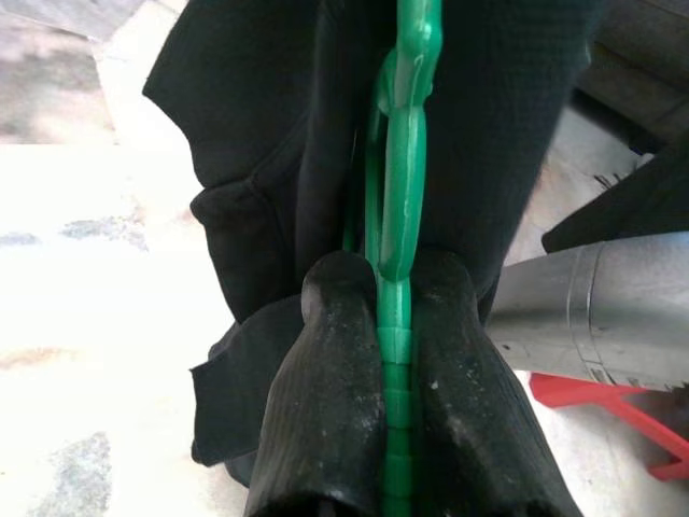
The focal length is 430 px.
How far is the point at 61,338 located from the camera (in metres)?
0.67

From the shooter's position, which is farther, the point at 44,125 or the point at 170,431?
the point at 44,125

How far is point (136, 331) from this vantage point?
2.307 feet

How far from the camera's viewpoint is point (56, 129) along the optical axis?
0.82 m

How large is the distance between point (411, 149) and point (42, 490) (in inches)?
29.40

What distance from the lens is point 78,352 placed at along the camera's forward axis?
66.7 centimetres

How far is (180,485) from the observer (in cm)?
62.8

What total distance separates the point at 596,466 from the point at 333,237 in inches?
38.71

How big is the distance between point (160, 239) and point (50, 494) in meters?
0.41

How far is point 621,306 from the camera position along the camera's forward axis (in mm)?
242

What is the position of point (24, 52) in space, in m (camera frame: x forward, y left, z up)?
(0.870, 0.660, 0.433)

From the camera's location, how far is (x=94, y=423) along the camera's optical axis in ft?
2.08

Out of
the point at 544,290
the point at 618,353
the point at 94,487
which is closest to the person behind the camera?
the point at 618,353

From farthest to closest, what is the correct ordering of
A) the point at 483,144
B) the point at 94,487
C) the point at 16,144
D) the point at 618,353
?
the point at 16,144 > the point at 94,487 > the point at 618,353 > the point at 483,144

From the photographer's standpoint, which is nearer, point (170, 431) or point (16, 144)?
point (170, 431)

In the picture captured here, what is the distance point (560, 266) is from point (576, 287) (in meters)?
0.02

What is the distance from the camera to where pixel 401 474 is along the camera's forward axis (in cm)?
6.2

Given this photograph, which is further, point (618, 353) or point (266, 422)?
point (618, 353)

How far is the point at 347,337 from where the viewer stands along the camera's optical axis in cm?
6.5

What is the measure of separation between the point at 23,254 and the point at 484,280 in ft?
2.72

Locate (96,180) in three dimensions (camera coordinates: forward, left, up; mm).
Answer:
(796, 468, 155)

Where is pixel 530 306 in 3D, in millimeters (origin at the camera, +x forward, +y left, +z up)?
(293, -125, -29)

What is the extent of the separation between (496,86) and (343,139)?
3.4cm
